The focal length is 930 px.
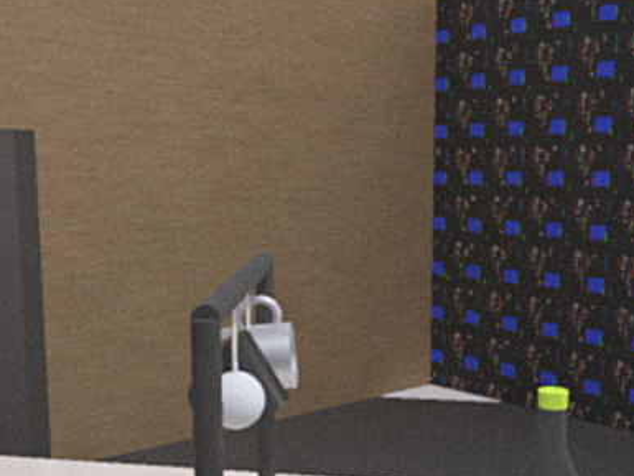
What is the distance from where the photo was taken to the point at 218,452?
29.31 inches

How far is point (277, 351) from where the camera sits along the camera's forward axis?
109.9 centimetres

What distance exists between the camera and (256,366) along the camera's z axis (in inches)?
39.55

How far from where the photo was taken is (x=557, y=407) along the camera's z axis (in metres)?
0.978

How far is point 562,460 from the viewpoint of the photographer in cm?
98.0

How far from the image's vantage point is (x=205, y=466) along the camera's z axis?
742 millimetres
